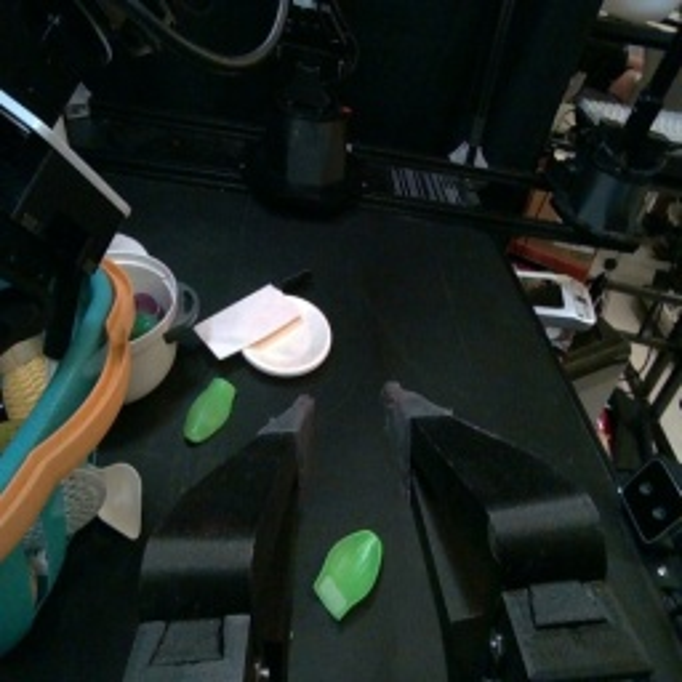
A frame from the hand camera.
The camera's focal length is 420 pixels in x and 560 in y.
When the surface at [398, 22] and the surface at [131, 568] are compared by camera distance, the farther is the surface at [398, 22].
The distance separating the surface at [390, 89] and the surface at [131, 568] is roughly 713 millimetres.
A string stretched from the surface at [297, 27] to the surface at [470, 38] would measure 358 millimetres.
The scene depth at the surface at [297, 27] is 545 millimetres.
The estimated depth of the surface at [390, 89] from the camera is 771 millimetres.
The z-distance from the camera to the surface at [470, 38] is 737 millimetres.
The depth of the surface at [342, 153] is 639 millimetres.
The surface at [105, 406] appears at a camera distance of 218 millimetres.
